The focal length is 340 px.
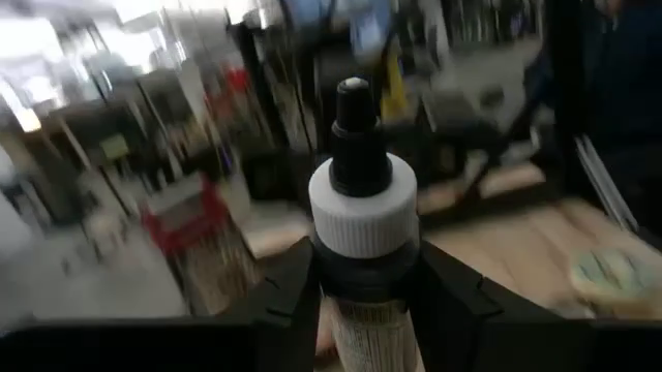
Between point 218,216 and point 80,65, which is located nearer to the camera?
point 218,216

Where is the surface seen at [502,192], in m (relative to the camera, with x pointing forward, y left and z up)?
(0.659, -0.333, -0.007)

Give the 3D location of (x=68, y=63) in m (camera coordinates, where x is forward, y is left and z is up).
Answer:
(3.529, 2.829, 1.340)

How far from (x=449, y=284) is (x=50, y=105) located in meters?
4.72

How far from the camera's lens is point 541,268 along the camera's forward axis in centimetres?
47.8

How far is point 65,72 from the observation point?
353.8cm

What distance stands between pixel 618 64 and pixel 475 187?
2.726 feet

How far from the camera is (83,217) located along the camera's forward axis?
3884 millimetres

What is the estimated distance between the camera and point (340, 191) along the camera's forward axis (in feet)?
0.27

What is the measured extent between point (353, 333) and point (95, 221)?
4735 millimetres

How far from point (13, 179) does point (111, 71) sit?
1581 millimetres

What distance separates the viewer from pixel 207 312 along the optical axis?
517 mm

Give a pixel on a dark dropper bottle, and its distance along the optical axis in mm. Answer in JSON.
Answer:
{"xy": [364, 223], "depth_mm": 77}

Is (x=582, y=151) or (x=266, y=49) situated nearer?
(x=582, y=151)

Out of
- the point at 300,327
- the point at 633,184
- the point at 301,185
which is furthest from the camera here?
the point at 633,184

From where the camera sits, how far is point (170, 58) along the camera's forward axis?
379.9cm

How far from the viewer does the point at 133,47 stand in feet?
12.12

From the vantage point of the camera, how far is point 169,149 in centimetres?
393.3
